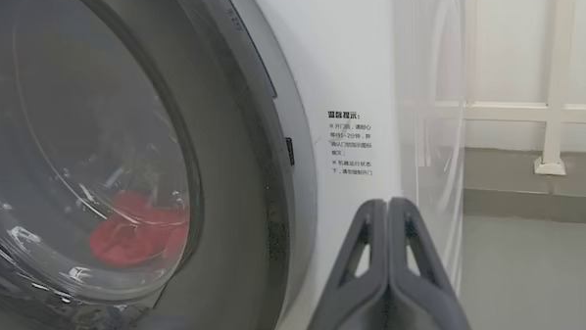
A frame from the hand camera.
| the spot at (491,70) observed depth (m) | 1.052 |
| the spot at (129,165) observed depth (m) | 0.541 |
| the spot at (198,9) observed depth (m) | 0.269 |
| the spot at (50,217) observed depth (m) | 0.558 |
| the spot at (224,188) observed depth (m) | 0.327 |
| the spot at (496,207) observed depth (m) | 1.026 |
